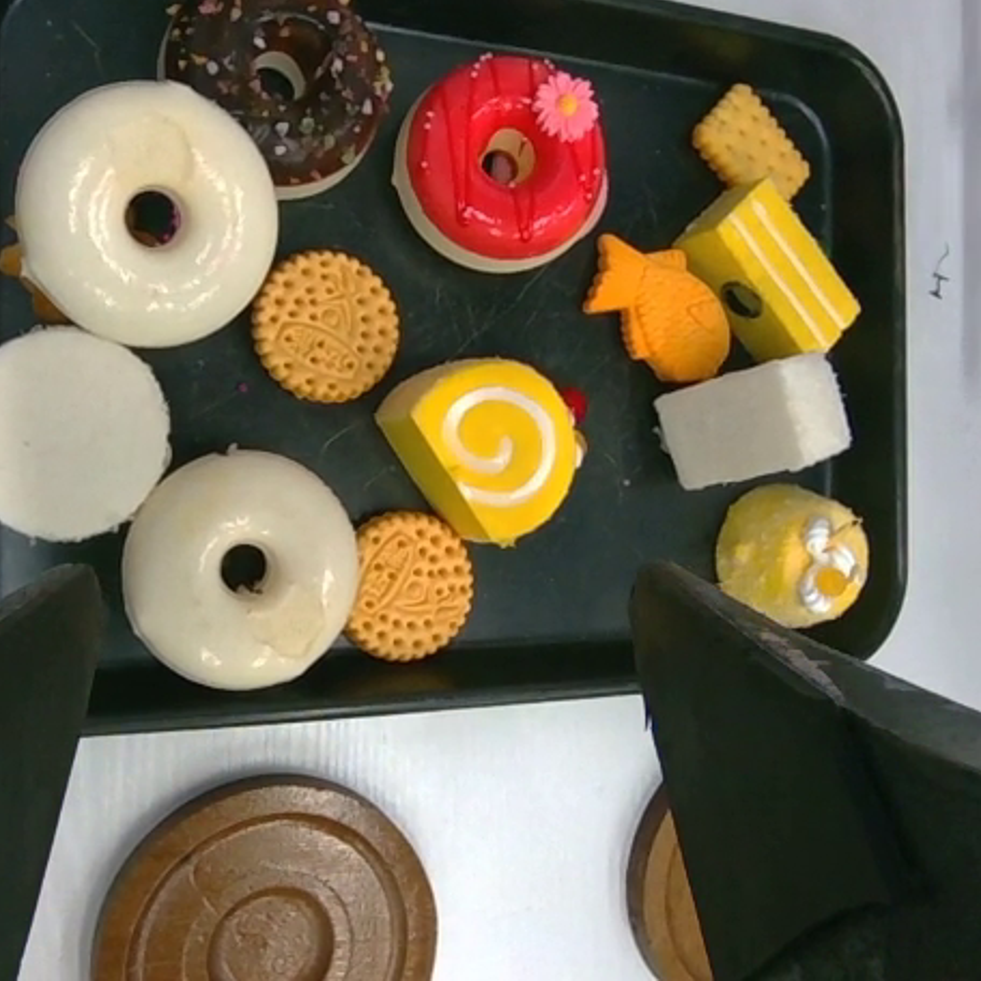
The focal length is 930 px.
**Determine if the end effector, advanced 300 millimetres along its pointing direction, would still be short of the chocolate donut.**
Nope

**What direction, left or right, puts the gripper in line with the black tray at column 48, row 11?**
It's left for the black tray.

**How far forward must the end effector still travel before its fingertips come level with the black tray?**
Something like 203 millimetres.

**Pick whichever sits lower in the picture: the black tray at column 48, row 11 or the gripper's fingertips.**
In the picture, the gripper's fingertips appear lower than the black tray at column 48, row 11.

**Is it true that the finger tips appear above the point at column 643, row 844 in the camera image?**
Yep.

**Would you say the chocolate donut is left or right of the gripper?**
It's left for the chocolate donut.

